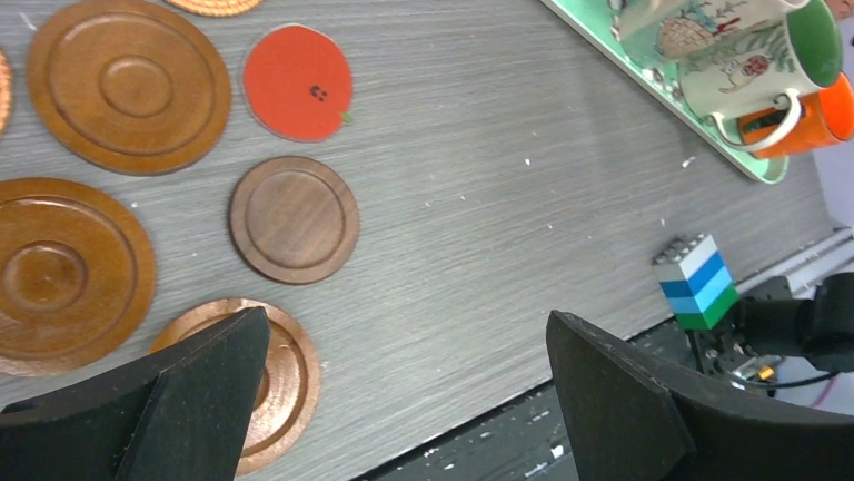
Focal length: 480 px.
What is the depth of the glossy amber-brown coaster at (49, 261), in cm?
26.6
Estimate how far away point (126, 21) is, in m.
0.29
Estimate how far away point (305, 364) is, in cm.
32.1
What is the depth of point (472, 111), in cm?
41.3
